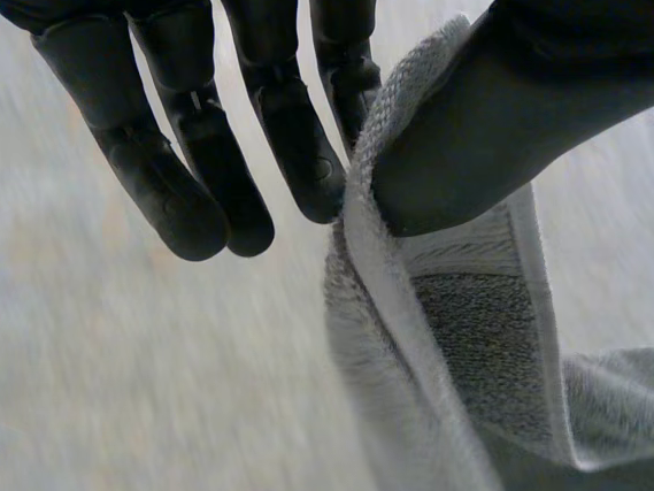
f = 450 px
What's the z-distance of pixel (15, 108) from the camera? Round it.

53 centimeters

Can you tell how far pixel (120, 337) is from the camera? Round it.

51 centimeters

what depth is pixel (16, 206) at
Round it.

50 centimeters

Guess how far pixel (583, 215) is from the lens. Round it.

78 centimeters

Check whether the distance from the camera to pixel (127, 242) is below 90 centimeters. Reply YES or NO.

YES

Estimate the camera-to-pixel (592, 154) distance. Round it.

82 centimeters

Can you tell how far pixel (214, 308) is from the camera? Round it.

55 centimeters

